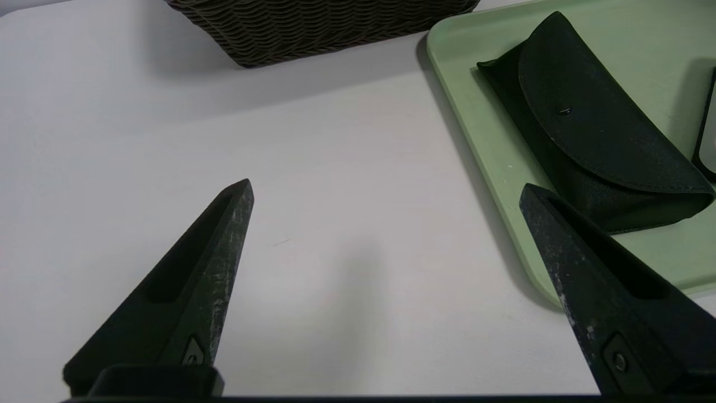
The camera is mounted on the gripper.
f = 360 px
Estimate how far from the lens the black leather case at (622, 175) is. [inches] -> 9 inches or so.
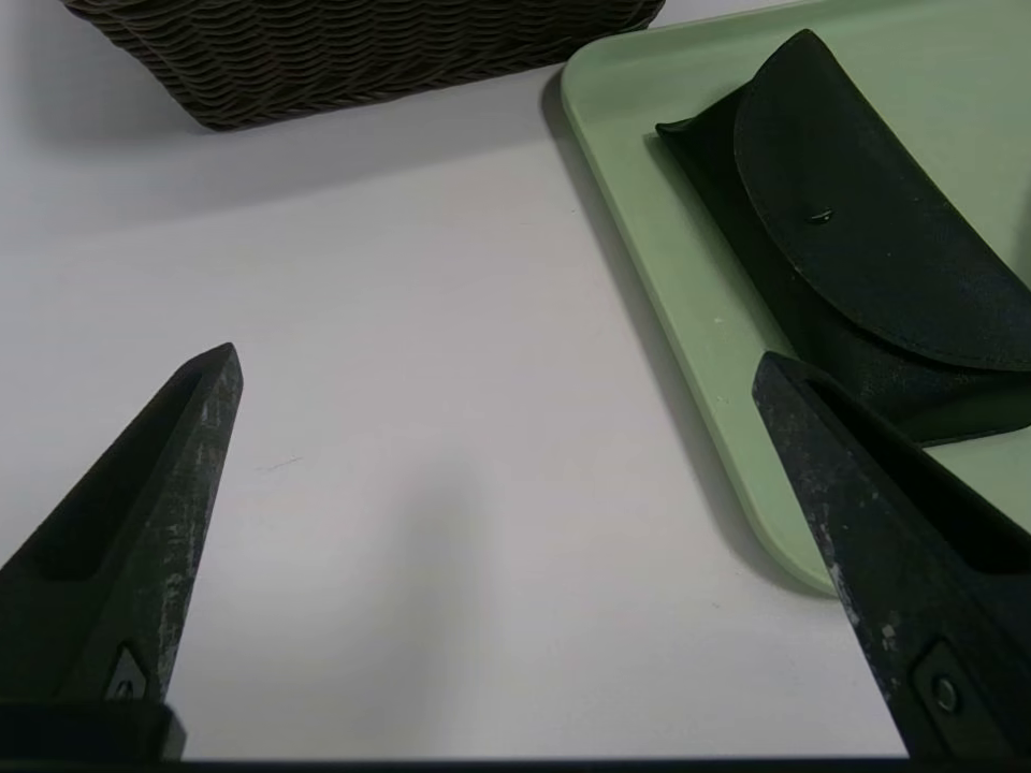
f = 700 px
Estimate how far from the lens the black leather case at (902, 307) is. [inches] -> 9 inches or so.
